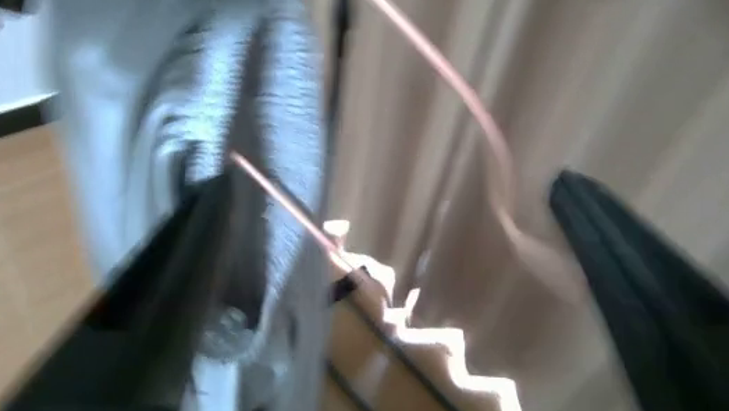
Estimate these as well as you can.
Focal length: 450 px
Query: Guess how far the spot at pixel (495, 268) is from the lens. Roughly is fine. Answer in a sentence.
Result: The range from the camera to the spot at pixel (495, 268) is 91 cm.
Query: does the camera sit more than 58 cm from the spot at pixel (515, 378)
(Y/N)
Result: Y
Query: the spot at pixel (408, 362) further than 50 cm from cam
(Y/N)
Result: Y
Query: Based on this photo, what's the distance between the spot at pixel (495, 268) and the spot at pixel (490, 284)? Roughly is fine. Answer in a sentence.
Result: Measured point to point, the spot at pixel (495, 268) and the spot at pixel (490, 284) are 5 cm apart.
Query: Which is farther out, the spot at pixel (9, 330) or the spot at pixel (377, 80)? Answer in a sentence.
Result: Of the spot at pixel (9, 330) and the spot at pixel (377, 80), the one sitting further away is the spot at pixel (9, 330).
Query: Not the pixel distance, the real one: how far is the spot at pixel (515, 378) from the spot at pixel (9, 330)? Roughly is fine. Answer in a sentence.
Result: Between the spot at pixel (515, 378) and the spot at pixel (9, 330), the distance is 121 cm.
